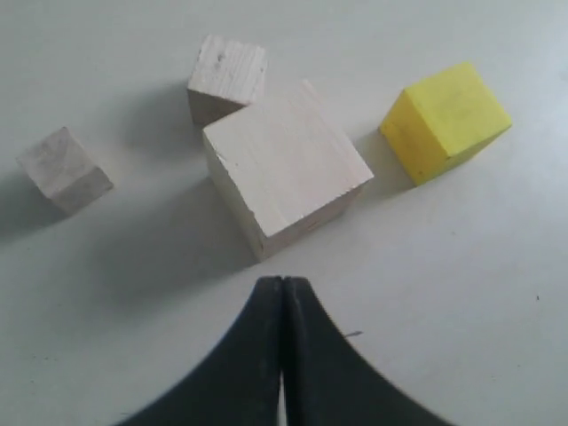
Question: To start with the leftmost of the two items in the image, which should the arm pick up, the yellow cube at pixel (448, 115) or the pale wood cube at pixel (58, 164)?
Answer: the pale wood cube

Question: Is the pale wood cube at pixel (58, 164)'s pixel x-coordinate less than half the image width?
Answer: yes

